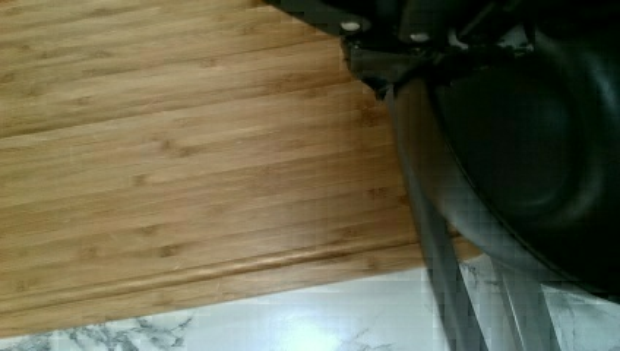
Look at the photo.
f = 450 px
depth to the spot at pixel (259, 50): 33.3 cm
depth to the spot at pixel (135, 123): 32.0 cm
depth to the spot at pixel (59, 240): 30.0 cm
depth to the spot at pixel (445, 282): 26.1 cm
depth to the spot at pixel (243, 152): 31.1 cm
